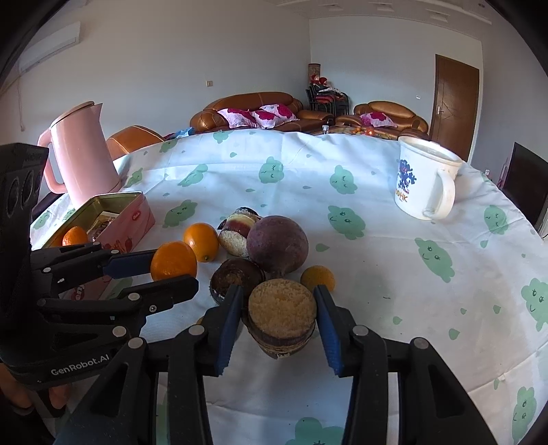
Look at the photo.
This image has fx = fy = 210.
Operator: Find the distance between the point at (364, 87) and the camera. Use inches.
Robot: The point at (364, 87) sits about 117.6 in away.
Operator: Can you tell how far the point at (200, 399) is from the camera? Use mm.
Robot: It's about 45 mm away.
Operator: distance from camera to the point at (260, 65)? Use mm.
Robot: 2603 mm.
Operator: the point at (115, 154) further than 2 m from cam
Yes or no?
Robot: no
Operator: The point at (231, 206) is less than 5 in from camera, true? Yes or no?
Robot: no
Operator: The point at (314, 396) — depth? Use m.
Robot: Depth: 0.104 m.
